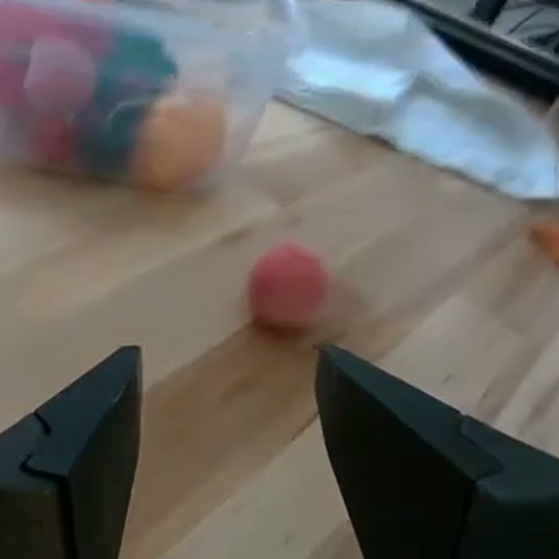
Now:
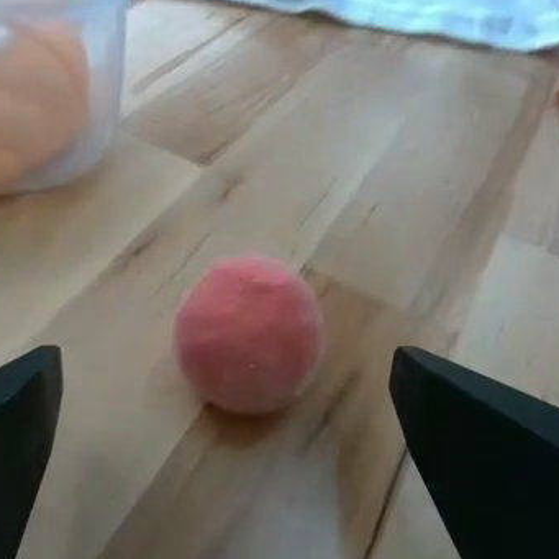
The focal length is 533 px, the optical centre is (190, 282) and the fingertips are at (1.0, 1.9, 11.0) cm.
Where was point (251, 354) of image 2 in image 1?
[290, 290]
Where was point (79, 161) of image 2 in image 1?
[207, 182]
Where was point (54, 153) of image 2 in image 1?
[196, 173]
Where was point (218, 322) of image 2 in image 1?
[277, 270]
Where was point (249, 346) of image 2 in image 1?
[290, 284]
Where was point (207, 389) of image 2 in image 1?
[259, 305]
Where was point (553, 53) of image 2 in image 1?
[536, 203]
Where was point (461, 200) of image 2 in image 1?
[438, 269]
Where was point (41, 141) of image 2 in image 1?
[192, 164]
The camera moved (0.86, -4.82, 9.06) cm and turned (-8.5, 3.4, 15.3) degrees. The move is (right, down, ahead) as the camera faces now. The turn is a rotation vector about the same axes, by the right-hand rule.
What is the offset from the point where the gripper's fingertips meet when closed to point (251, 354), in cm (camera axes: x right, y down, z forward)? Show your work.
In image 1: (290, 290)
Lens distortion: small
Corrected for the turn = (290, 290) rotated by (8.5, -3.4, -15.3) degrees = (247, 189)
Disparity in y = 189 - 354 = -165 px
Pixels from centre = 189 - 282 = -93 px
Depth = (focal length * move down - pixels from centre * move ahead) / disparity = (533 * (-4.82) - (-93) * 9.06) / (-165) = (-2569.06 - (-842.58)) / (-165) = -1726.48 / (-165) = 10.5 cm
Right of the camera = (x - centre x) * depth / focal length = (251 - 190) * 10.5 / 533 = 1.2 cm
Down from the camera = (y - centre y) * depth / focal length = (354 - 282) * 10.5 / 533 = 1.4 cm
From the fingertips = (right, down, depth) - fingertips = (1.2, 1.4, 10.5) - (1.0, 1.9, 11.0) = (0.2, -0.5, -0.5) cm
Would closing now pinch that exact spot? yes
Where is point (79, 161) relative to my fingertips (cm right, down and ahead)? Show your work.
In image 1: (207, 182)
Lens distortion: small
Corrected for the turn = (207, 182) rotated by (8.5, -3.4, -15.3) degrees = (137, 101)
Disparity in y = 101 - 161 = -60 px
Pixels from centre = 101 - 282 = -181 px
Depth = (focal length * move down - pixels from centre * move ahead) / disparity = (533 * (-4.82) - (-181) * 9.06) / (-60) = (-2569.06 - (-1639.86)) / (-60) = -929.2 / (-60) = 15.5 cm
Right of the camera = (x - centre x) * depth / focal length = (79 - 190) * 15.5 / 533 = -3.2 cm
Down from the camera = (y - centre y) * depth / focal length = (161 - 282) * 15.5 / 533 = -3.5 cm
From the fingertips = (right, down, depth) - fingertips = (-3.2, -3.5, 15.5) - (1.0, 1.9, 11.0) = (-4.2, -5.4, 4.5) cm
Would closing now pinch that exact spot? no
